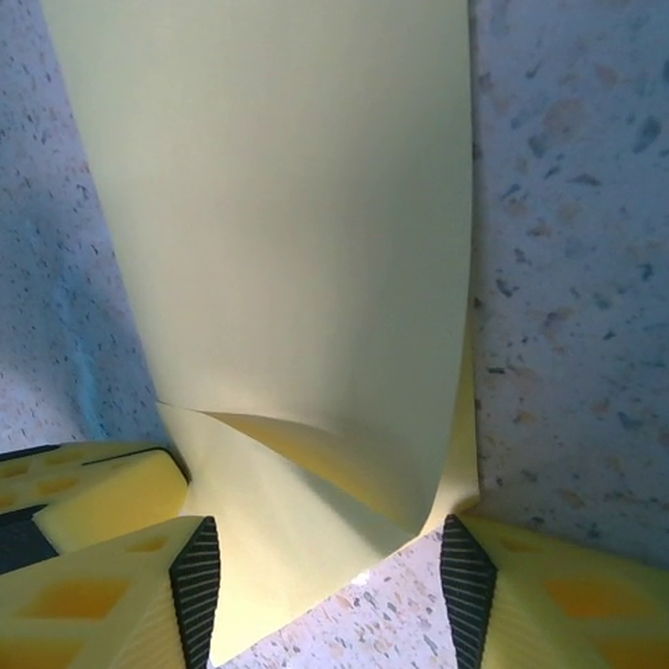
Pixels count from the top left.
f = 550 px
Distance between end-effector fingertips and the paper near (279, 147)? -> Roughly 68 mm
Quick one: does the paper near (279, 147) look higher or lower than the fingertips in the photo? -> Higher
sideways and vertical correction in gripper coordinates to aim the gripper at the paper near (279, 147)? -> Left: 9 mm and up: 61 mm
